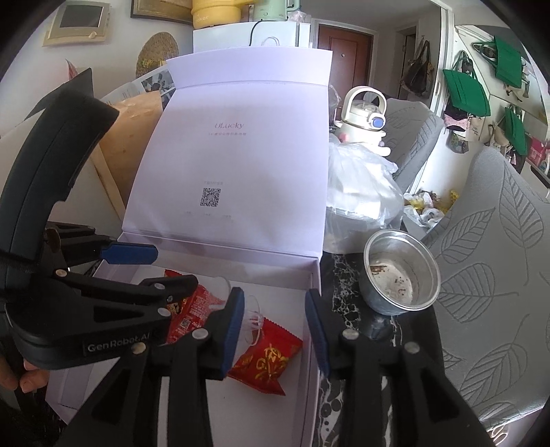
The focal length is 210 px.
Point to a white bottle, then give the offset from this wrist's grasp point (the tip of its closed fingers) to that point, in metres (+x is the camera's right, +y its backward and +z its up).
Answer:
(363, 117), offset (0.159, -0.179, 0.252)

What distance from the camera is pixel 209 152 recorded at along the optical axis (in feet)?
0.678

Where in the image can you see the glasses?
(254, 316)

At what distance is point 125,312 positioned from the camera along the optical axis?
0.075m

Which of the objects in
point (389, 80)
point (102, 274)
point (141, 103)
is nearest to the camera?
point (102, 274)

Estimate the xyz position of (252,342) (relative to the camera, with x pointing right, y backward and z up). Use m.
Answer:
(-0.017, -0.158, -0.085)

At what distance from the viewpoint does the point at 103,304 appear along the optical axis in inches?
2.65

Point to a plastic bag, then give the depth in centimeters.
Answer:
(358, 203), 19.3 centimeters

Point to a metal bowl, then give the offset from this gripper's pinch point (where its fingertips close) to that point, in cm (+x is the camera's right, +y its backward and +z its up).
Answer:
[400,272], offset (16.1, -10.2, -0.7)

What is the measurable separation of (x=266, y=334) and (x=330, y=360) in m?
0.102

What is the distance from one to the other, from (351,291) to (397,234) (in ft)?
0.281

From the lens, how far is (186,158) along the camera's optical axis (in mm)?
207

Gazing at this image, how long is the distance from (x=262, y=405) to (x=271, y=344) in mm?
60

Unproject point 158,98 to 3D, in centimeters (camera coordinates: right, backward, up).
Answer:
(-15.7, -21.0, 19.0)

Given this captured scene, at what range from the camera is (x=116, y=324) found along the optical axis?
0.063m

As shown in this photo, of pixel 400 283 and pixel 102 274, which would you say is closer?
pixel 102 274

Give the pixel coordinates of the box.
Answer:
(309, 285)

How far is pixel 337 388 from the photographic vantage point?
0.493 ft

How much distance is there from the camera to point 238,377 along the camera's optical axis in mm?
140

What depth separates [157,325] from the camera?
0.081 meters

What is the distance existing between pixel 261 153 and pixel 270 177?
0.099ft

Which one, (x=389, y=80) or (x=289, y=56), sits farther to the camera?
(x=389, y=80)
